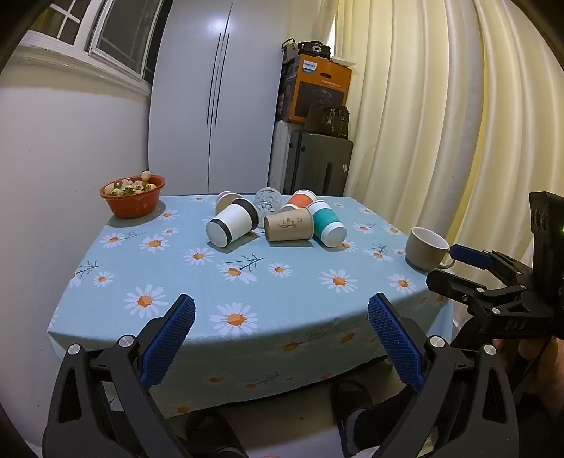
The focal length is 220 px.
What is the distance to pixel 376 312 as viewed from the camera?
3.89 inches

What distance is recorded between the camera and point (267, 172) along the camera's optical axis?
1.810 meters

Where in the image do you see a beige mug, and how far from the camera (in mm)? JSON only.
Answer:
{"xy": [424, 248], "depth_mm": 379}

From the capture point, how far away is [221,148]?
1581 mm

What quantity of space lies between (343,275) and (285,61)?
1735 millimetres

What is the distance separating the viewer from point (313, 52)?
1.135 meters

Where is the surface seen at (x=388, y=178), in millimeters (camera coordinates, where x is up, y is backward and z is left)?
(349, -1181, -642)

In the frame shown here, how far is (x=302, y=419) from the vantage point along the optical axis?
1.434 ft

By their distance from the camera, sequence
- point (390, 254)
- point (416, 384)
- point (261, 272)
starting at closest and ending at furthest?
1. point (416, 384)
2. point (261, 272)
3. point (390, 254)

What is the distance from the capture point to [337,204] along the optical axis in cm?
71.2

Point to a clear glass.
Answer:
(267, 204)

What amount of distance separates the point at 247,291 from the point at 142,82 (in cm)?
161.1

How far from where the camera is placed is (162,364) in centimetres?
7.0

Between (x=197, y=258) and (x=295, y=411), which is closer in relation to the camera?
(x=197, y=258)

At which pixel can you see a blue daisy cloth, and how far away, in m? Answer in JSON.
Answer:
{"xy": [246, 282], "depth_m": 0.325}

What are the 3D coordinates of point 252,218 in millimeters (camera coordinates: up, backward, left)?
(33, -423, 60)

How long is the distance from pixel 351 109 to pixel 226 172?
1113 mm

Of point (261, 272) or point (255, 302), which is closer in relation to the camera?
point (255, 302)

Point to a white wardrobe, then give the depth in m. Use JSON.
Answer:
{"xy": [211, 99], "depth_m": 1.357}

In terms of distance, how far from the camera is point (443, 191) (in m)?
0.780

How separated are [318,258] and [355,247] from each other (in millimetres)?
111
